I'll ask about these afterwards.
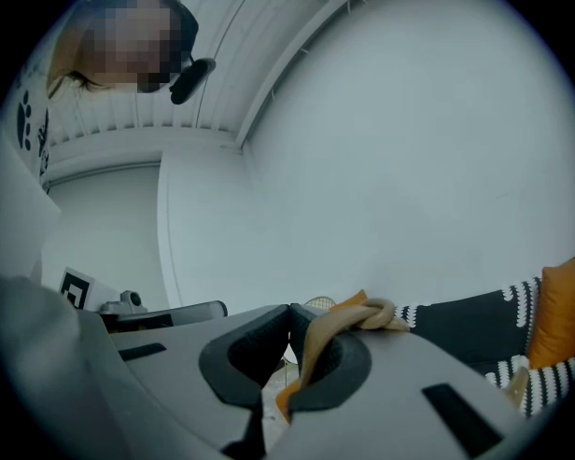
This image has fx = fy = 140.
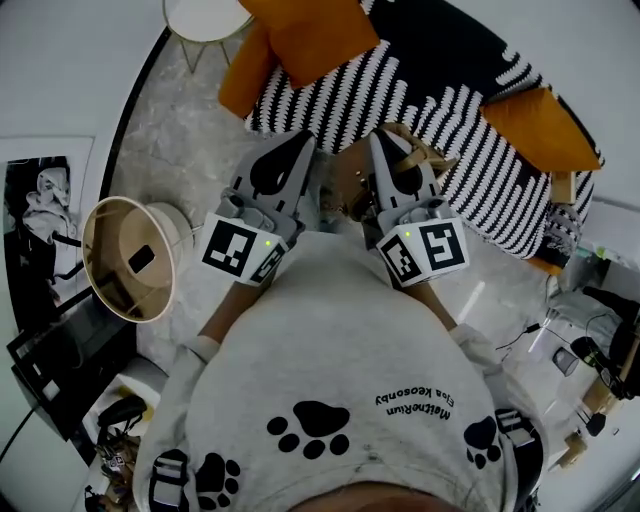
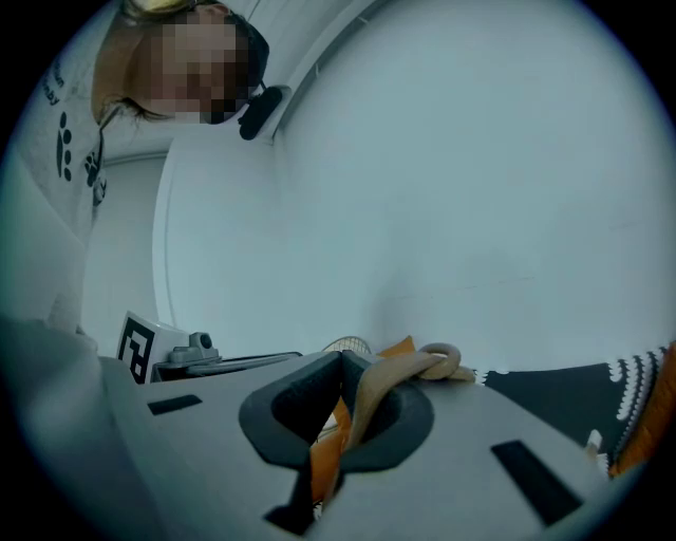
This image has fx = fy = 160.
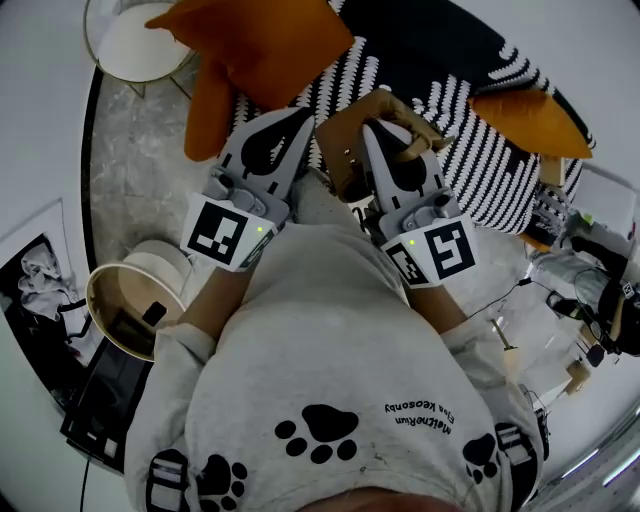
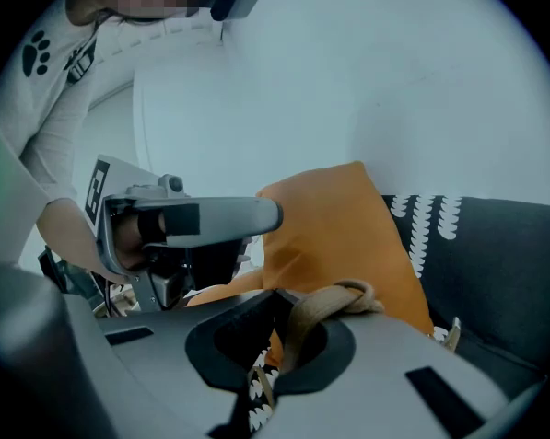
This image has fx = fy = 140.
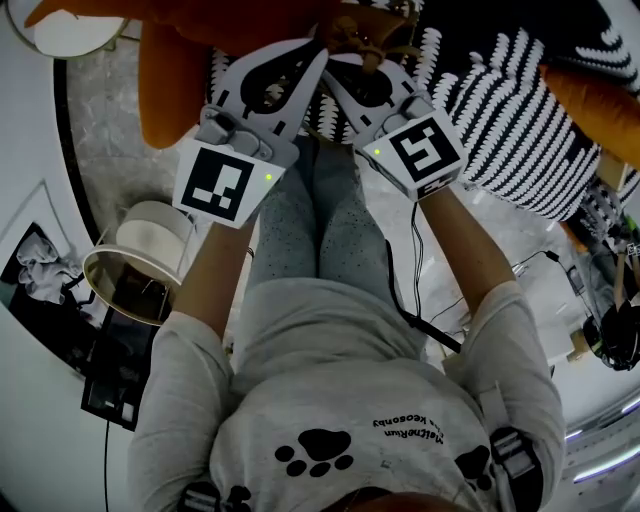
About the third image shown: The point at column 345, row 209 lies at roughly 0.94m from the camera.
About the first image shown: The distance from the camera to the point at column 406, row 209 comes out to 0.66m.
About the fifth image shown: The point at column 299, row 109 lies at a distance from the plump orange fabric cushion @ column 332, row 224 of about 0.74m.
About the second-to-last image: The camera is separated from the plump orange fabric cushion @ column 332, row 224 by 0.30m.
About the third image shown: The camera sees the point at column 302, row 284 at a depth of 1.35m.
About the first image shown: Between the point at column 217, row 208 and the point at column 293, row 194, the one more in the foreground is the point at column 293, row 194.
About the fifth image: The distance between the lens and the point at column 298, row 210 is 0.34m.
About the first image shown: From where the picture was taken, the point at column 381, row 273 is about 0.79m away.
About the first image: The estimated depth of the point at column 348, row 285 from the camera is 0.97m.
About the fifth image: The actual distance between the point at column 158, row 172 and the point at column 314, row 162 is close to 1.41m.
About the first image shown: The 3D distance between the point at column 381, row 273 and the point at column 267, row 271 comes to 1.26m.
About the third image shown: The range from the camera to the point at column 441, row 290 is 0.58m.
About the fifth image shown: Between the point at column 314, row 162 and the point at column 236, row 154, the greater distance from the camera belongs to the point at column 236, row 154.
